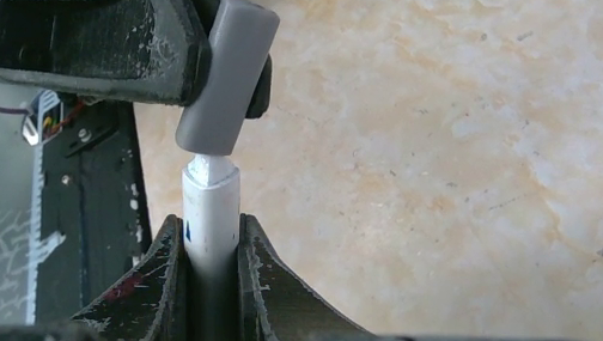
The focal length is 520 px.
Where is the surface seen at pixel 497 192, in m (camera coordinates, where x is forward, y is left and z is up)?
(0.319, -0.112, -0.012)

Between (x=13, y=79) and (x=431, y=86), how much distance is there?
29.8 centimetres

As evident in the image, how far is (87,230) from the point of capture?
0.445 metres

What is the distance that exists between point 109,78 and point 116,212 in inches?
13.94

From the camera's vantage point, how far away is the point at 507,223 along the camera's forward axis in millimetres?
307

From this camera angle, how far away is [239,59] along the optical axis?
0.325 ft

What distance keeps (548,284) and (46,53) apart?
263 mm

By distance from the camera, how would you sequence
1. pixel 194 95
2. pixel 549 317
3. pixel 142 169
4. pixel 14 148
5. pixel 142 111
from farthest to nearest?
pixel 14 148 → pixel 142 111 → pixel 142 169 → pixel 549 317 → pixel 194 95

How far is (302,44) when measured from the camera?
1.478 feet

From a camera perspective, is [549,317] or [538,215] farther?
[538,215]

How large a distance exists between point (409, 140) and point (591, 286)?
0.134m

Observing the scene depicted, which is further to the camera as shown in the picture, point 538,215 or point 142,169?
point 142,169

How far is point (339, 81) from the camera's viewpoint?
41.1cm

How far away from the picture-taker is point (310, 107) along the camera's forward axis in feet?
1.350

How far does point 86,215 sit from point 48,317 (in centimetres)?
9.4

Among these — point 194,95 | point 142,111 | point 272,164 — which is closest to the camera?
point 194,95

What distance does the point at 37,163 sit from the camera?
528mm

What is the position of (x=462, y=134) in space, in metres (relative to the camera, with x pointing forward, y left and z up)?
(0.346, -0.101, 0.023)

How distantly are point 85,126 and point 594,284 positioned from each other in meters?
0.452

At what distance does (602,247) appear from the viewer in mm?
284

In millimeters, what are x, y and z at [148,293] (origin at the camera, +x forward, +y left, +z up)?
(87, 26, -21)

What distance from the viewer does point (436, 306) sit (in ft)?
0.989

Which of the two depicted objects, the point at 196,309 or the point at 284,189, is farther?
the point at 284,189
